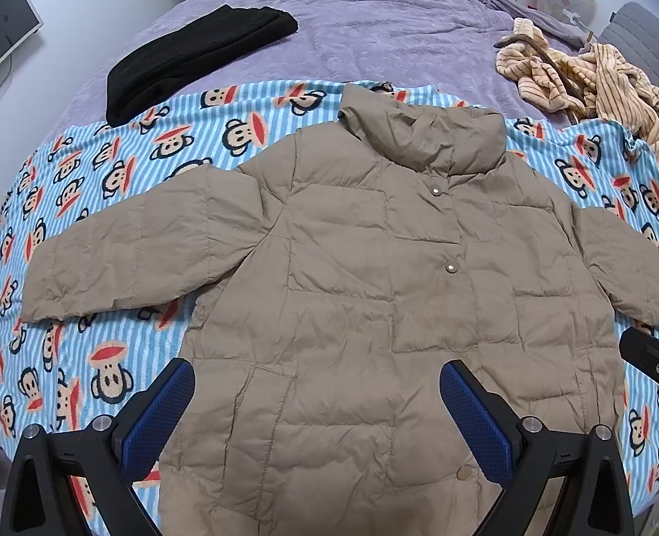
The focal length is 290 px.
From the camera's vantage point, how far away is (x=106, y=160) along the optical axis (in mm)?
389

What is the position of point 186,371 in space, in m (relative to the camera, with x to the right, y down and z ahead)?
(-0.056, 0.041, 0.101)

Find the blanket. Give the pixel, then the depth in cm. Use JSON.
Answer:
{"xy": [132, 180], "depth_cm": 36.2}

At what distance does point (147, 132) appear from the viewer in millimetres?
412

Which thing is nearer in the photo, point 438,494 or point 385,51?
point 438,494

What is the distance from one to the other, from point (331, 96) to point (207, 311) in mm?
370

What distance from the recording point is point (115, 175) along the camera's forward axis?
1.217 feet

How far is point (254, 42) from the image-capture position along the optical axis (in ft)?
1.620

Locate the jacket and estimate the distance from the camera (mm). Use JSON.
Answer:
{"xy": [384, 313], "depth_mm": 274}

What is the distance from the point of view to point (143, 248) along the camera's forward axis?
0.295 m

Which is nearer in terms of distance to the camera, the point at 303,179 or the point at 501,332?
the point at 501,332

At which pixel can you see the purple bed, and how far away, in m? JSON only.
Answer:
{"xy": [384, 32], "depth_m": 0.534}

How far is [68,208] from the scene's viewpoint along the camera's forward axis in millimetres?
355

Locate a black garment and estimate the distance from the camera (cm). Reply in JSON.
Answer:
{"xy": [198, 61], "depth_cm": 45.4}

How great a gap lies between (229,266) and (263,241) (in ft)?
0.146

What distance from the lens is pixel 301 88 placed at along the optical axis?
418 millimetres

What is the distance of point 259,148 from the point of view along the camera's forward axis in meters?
0.385

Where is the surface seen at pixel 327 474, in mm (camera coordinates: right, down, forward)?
(1, 174, 204)

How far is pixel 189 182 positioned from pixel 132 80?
37.3 centimetres

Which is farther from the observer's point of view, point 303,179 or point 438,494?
point 303,179

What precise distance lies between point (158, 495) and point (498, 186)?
0.560 m
